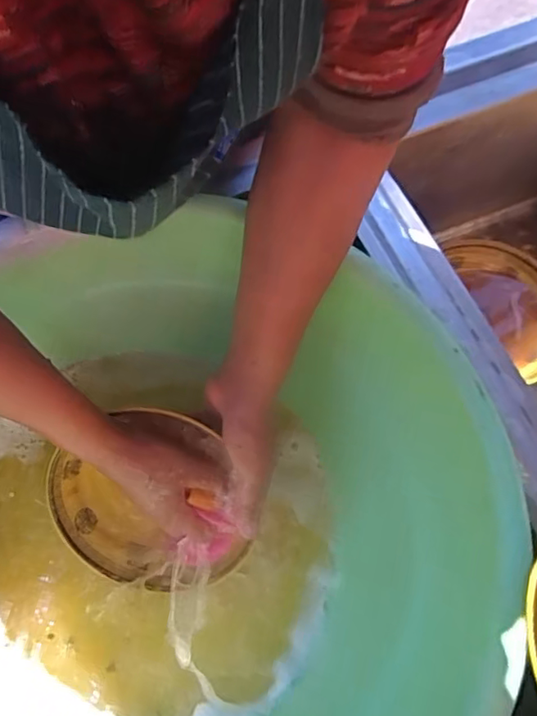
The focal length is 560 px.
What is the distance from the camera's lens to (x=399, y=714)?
0.353 metres

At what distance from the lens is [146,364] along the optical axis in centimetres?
56.7

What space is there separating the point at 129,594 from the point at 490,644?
29.2cm

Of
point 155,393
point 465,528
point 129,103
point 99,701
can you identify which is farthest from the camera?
point 155,393

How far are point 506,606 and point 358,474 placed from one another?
191 mm

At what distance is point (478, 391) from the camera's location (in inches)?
15.76

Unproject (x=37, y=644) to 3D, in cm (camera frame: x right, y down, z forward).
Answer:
(-20.6, 25.6, 45.1)

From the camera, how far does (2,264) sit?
405 millimetres

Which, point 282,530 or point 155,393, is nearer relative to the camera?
point 282,530

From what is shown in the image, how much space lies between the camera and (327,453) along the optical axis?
1.810ft

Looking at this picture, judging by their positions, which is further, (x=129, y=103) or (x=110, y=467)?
(x=110, y=467)

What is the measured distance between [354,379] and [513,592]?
7.16 inches

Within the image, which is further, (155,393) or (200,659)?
(155,393)

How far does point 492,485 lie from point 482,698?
0.397 feet

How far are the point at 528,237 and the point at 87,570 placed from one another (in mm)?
672

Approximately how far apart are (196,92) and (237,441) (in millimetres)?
261

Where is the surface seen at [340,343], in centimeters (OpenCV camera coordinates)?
(5.1, -0.9, 47.1)

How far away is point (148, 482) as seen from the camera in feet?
1.346

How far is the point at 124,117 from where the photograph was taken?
0.811ft

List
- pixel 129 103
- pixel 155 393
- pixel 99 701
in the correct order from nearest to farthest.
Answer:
pixel 129 103, pixel 99 701, pixel 155 393

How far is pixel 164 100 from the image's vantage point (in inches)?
9.50

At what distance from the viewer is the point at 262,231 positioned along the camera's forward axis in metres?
0.377

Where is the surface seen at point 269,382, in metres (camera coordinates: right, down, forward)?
(-0.004, 0.020, 0.416)
